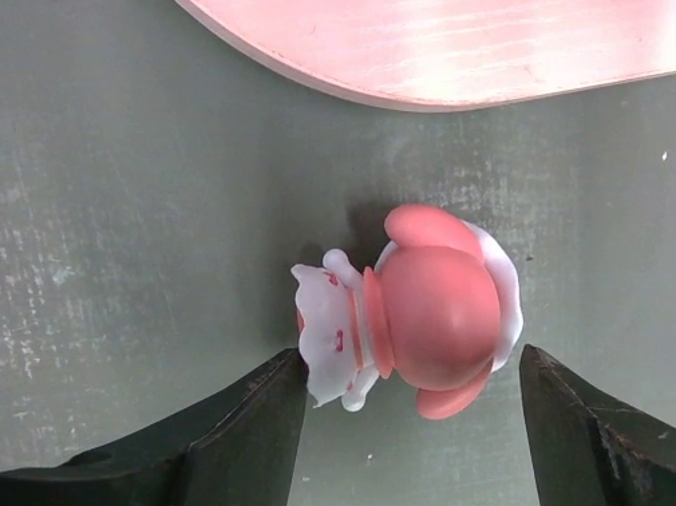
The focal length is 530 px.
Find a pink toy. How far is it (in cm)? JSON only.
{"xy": [435, 316], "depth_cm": 12.8}
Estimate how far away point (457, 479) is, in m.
0.181
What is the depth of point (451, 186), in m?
0.159
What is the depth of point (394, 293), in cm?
13.2
